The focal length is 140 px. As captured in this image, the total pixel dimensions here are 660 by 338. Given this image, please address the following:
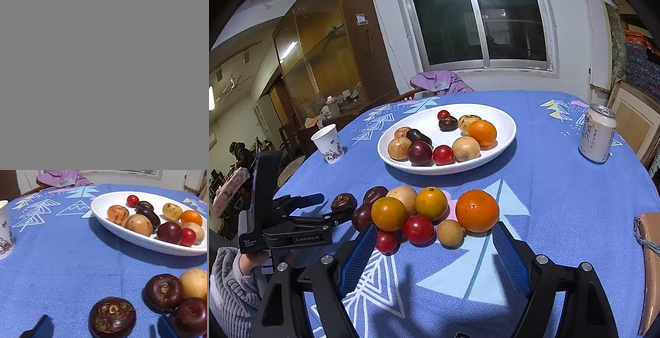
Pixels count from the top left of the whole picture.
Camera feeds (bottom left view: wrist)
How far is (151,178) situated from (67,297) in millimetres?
1447

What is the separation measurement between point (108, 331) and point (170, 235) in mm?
147

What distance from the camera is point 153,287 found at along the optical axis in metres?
0.130

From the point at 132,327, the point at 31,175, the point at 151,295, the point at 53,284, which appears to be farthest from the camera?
the point at 31,175

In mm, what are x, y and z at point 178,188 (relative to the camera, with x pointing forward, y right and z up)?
(1260, 804, 758)

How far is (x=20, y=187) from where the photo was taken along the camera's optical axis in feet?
3.576

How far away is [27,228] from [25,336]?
247 millimetres

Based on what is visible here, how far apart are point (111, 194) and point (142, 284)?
24.1 centimetres

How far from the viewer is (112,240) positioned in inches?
8.66

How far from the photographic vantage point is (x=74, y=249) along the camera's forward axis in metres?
0.201

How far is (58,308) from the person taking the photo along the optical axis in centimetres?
12.8

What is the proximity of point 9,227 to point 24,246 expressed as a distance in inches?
1.69

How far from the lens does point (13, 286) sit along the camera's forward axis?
0.482 feet

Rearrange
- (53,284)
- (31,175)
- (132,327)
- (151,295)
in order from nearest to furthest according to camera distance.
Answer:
(132,327), (151,295), (53,284), (31,175)

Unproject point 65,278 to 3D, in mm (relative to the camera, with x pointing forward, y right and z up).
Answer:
(159, -45, -28)

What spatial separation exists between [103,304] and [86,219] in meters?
0.202

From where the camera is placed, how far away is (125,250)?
200 mm

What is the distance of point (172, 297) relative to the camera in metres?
0.118

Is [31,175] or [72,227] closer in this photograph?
[72,227]

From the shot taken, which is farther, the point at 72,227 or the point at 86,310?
the point at 72,227

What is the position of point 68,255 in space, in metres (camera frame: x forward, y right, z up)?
(0.192, -0.049, -0.001)

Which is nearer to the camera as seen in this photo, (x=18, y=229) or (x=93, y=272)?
(x=93, y=272)

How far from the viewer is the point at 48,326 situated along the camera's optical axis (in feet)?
0.311
